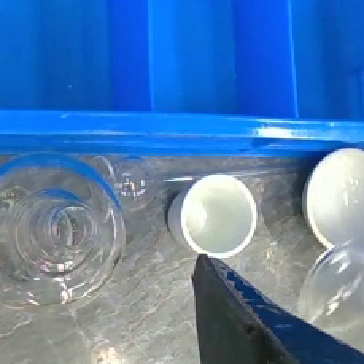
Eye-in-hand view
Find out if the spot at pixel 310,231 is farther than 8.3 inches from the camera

yes

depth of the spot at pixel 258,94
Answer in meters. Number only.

0.369

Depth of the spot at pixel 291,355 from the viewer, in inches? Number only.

3.5

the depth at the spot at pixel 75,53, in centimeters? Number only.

35.1

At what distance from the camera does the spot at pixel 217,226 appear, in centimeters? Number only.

35.8

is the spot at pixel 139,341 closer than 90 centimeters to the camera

yes

